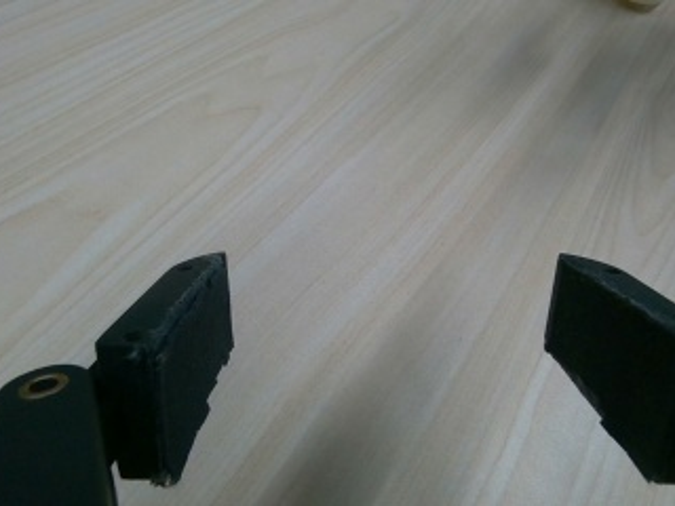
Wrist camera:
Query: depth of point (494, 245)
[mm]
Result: Approximately 183 millimeters.
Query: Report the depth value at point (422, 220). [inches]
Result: 7.3 inches.
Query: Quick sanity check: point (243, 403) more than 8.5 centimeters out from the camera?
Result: Yes.
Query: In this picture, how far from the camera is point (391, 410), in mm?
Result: It's about 144 millimeters away.
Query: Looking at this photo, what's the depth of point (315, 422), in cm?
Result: It's 13.9 centimeters away.
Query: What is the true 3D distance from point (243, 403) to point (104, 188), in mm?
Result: Roughly 98 millimeters in a straight line.
